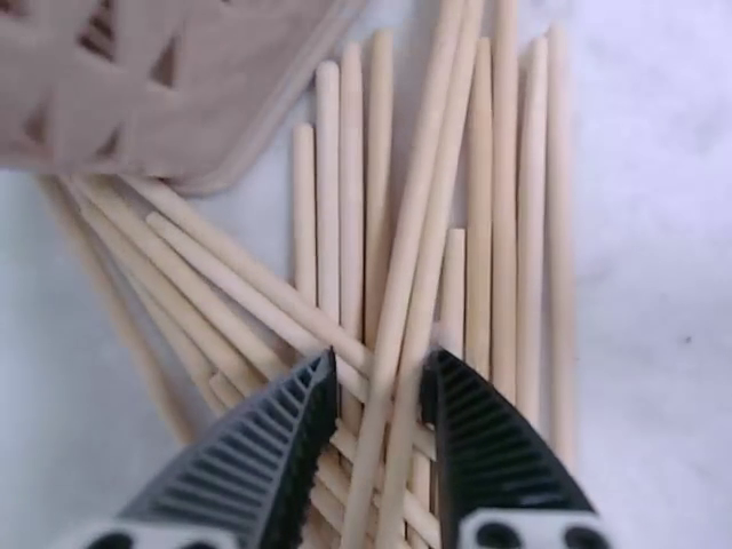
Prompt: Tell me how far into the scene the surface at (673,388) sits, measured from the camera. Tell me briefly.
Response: Maybe 5.2 inches.

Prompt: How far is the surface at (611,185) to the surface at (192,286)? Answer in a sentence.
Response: My estimate is 4.4 inches.

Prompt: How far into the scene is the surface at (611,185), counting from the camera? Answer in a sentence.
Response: The camera is 5.1 inches from the surface at (611,185).

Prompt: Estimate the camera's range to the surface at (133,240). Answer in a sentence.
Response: It's 5.5 inches away.

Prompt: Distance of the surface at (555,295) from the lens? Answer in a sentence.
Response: I'd say 5.2 inches.

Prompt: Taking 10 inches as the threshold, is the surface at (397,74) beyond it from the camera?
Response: No.

